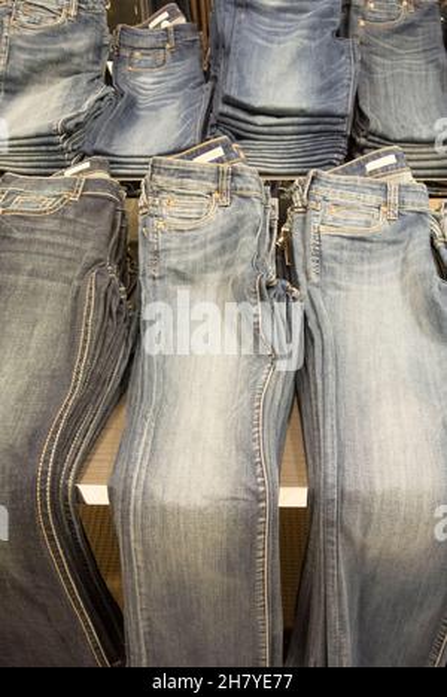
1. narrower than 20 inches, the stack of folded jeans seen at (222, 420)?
Yes
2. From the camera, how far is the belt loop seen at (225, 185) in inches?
43.5 inches
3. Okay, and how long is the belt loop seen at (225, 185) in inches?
2.2 inches
